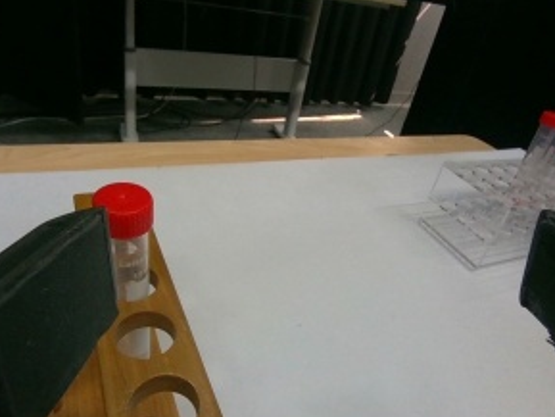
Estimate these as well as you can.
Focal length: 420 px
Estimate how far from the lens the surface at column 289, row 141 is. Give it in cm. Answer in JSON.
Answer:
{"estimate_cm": 59.8}
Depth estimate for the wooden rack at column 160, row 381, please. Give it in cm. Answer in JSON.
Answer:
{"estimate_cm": 14.6}
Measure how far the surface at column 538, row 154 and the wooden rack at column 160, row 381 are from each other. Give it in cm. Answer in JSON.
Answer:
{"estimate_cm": 42.9}
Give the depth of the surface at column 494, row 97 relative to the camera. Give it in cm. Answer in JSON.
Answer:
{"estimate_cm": 127.8}
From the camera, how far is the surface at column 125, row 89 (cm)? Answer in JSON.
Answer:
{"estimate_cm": 162.5}
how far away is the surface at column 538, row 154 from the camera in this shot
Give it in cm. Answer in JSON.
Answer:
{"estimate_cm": 42.2}
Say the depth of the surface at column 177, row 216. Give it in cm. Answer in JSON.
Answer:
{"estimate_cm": 36.7}
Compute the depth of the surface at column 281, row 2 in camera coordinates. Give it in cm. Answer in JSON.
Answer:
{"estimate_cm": 203.0}
